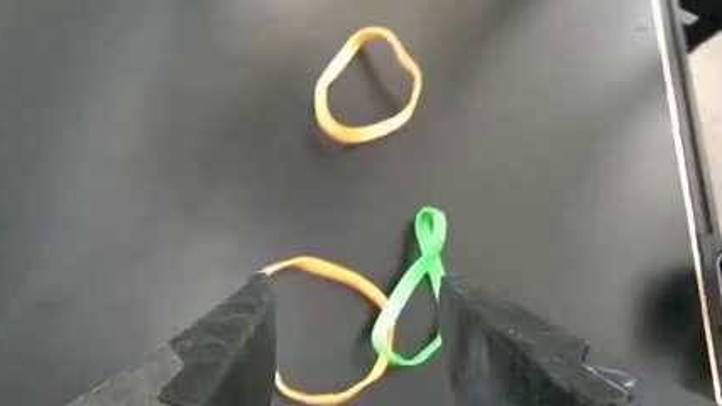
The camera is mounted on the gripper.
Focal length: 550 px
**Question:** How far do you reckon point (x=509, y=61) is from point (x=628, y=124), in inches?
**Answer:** 3.4 inches.

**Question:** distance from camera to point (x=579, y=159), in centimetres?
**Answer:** 31.7 centimetres.

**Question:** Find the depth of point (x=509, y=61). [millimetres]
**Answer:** 326 millimetres.

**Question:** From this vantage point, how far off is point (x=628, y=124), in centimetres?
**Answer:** 34.8 centimetres.

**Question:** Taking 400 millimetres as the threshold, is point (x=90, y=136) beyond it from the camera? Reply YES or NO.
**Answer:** NO.

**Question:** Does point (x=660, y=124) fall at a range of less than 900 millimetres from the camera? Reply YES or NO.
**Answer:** YES.

